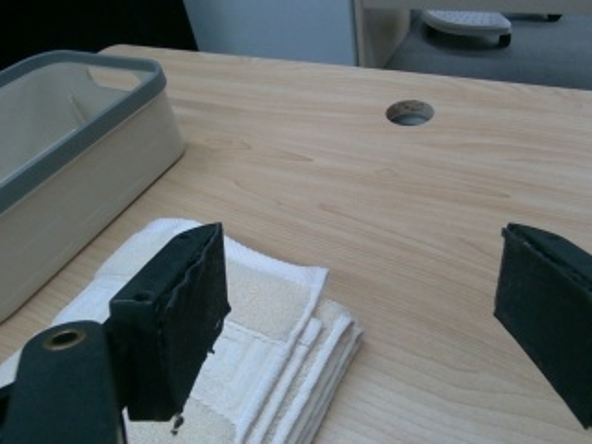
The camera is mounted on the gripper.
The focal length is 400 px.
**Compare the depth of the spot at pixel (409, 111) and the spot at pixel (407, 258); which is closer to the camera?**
spot at pixel (407, 258)

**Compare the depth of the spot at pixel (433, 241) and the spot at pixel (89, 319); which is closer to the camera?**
spot at pixel (89, 319)

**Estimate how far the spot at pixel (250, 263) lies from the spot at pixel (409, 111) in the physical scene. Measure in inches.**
10.1

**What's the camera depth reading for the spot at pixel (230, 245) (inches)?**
10.4

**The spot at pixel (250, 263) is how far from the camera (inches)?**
9.9

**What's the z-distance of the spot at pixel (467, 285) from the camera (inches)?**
10.2

